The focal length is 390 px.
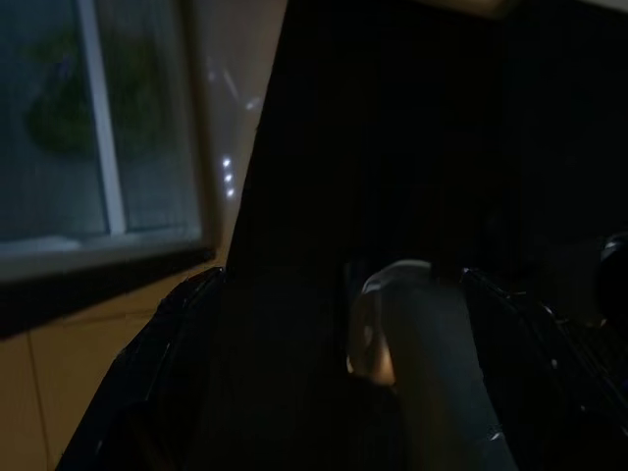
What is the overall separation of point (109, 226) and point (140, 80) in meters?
0.20

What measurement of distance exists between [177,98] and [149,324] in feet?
1.73

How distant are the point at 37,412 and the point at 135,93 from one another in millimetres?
506

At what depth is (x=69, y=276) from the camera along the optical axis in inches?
8.78

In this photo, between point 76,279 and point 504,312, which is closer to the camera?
point 504,312

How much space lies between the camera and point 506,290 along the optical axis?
91mm

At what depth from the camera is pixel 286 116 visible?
1.980 feet

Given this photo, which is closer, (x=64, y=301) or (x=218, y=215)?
(x=64, y=301)

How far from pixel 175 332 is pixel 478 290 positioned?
0.07m

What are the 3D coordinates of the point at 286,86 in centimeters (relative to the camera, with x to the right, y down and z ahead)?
(-4.0, -23.0, 60.2)

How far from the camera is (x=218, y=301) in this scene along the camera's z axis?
0.10 metres

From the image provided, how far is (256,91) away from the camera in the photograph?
1.996ft

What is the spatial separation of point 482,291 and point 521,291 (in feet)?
0.03

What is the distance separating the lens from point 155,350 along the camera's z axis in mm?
73

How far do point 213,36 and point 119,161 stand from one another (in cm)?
34.8

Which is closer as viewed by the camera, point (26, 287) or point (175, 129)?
point (26, 287)

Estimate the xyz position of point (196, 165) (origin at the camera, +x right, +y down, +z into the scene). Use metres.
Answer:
(-0.164, -0.102, 0.559)

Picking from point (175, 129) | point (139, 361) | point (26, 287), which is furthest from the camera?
point (175, 129)

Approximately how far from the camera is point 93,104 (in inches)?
13.49

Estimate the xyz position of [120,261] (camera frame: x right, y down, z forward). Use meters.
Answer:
(-0.141, 0.018, 0.290)

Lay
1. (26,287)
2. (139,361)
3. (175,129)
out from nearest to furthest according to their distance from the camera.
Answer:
(139,361) < (26,287) < (175,129)

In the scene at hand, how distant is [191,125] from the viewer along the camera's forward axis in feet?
1.86

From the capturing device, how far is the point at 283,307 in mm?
627
